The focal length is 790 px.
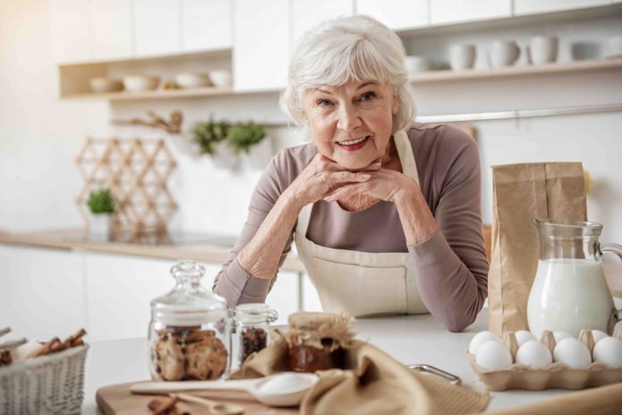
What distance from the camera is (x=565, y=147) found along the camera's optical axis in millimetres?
3074

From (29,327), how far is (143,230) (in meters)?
0.78

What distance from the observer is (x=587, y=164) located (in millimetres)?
3025

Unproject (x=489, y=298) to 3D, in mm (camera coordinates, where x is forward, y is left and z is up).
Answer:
(1397, -319, -162)

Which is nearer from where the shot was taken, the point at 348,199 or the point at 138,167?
the point at 348,199

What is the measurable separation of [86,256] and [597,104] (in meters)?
2.43

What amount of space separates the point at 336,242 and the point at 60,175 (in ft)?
10.3

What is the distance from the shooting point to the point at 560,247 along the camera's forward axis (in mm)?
1256

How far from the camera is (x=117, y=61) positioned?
435 centimetres

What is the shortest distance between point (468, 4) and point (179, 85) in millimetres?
1680

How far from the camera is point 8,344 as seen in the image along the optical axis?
1032mm

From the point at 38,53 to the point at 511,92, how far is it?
277 cm

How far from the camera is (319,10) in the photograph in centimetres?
329

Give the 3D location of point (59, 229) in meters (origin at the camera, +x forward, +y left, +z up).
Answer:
(4.52, 1.45, -0.13)

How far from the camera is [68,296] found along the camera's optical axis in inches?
155

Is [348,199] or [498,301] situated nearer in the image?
[498,301]

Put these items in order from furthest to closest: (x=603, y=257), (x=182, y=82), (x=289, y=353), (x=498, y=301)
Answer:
1. (x=182, y=82)
2. (x=603, y=257)
3. (x=498, y=301)
4. (x=289, y=353)

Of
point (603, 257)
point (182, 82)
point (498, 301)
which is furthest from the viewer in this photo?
point (182, 82)

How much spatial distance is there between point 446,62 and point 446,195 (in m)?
1.60

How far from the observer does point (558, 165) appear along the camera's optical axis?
1375 mm

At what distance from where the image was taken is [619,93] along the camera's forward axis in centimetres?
294

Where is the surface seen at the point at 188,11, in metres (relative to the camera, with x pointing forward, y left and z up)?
(3.76, 0.59, 0.94)

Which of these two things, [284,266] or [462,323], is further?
[284,266]
